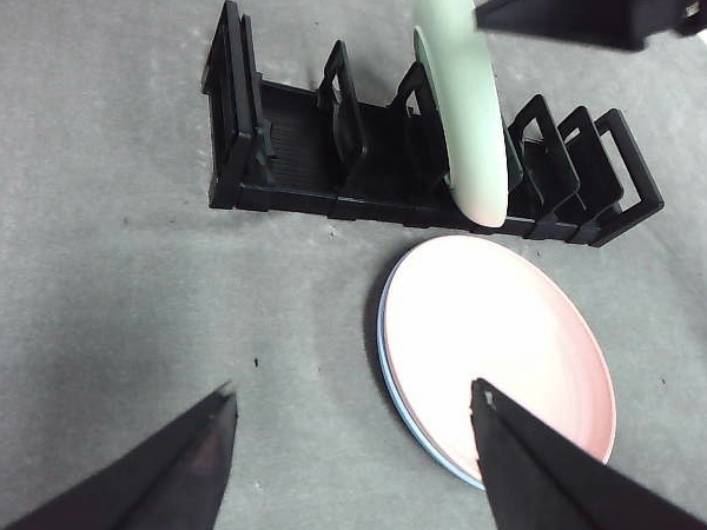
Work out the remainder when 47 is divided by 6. 5
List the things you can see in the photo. black rack, green plate, pink plate, blue-rimmed plate, gripper fingers, grey surface
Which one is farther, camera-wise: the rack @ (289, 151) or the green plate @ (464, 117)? The rack
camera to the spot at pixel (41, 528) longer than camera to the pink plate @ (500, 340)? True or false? False
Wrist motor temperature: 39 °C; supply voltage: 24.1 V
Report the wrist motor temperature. The wrist motor temperature is 39 °C.
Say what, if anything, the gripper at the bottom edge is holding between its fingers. The gripper's fingers are open and hold nothing between them.
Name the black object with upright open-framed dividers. a dish rack
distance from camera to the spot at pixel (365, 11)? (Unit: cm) 56.9 cm
